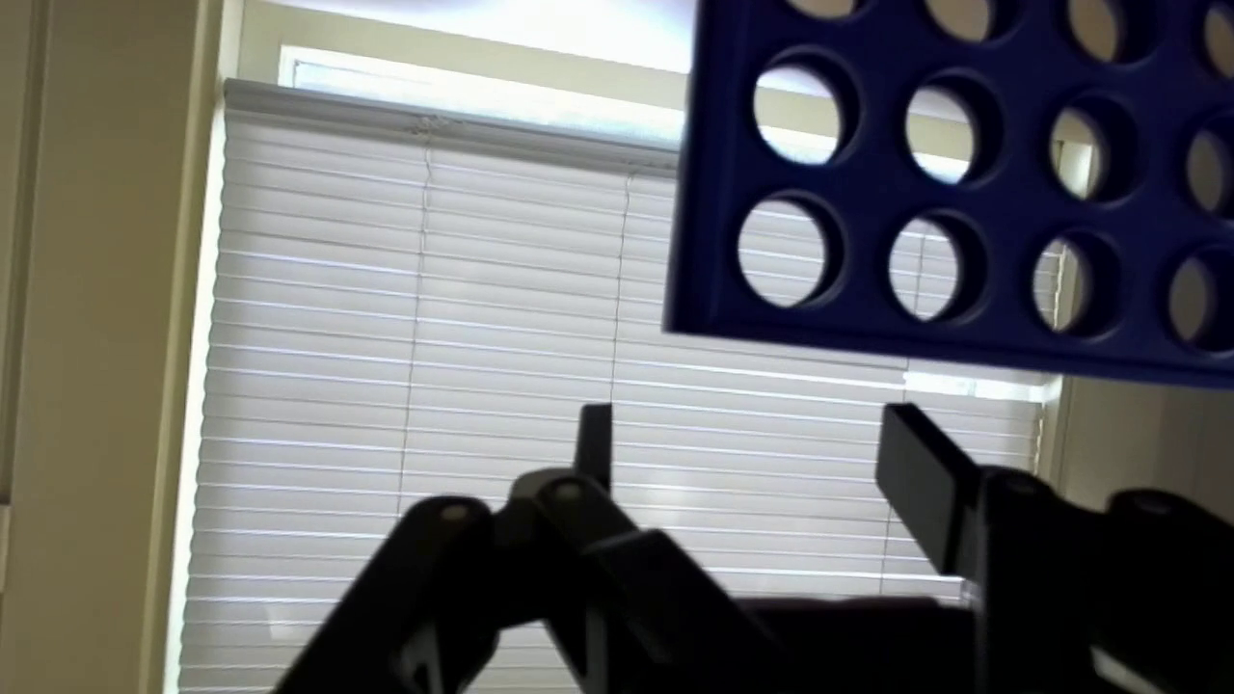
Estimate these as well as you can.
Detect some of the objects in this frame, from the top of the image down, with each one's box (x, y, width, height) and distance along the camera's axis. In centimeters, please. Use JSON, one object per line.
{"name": "blue connect four grid", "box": [664, 0, 570, 387], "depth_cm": 16.7}
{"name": "white window blind", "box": [178, 85, 861, 609], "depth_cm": 66.5}

